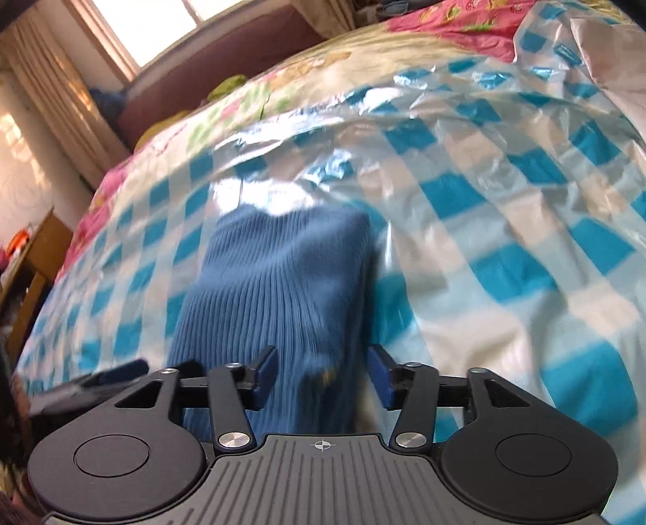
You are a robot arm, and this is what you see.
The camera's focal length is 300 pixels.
What is the direct line distance between the spot at column 325, row 315 and the spot at column 403, row 215, in centimetres? 13.5 centimeters.
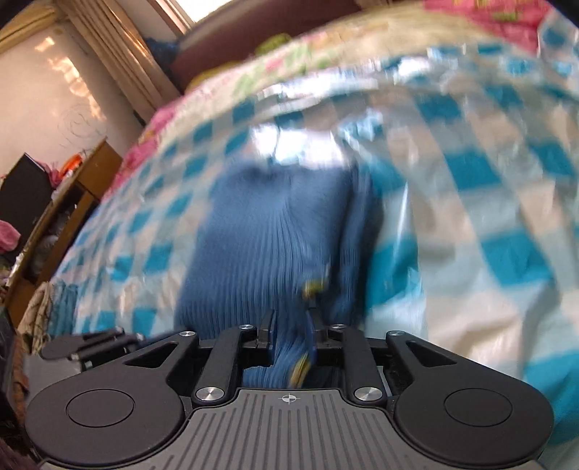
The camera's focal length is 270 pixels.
What is the direct line distance between the spot at column 447, row 90 and the spot at column 319, row 245, in centimetres? 28.6 centimeters.
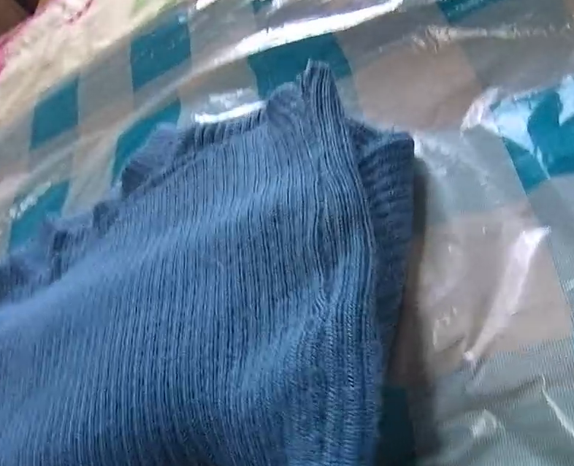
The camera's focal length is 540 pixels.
What is the direct line distance between the spot at column 458, row 264 and the spot at column 250, row 199, in centimetres? 7.2 centimeters.
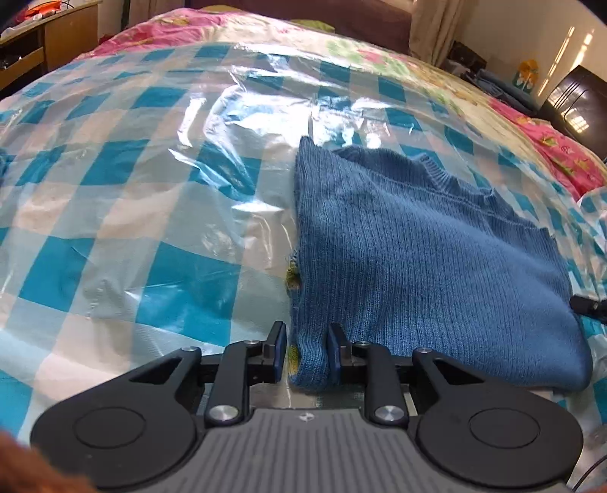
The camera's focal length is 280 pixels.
What is the direct line distance between the spot at column 159, row 361 and the spot at column 518, row 303, in centimetres? 25.4 centimeters.
